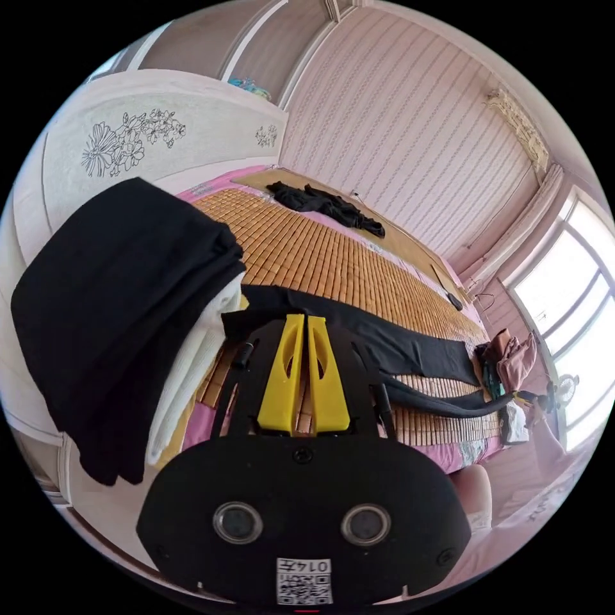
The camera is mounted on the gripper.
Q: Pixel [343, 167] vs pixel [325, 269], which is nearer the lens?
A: Pixel [325, 269] is closer.
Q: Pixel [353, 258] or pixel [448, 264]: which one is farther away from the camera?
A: The farther one is pixel [448, 264].
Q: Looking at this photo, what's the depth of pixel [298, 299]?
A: 47.0 cm or so.
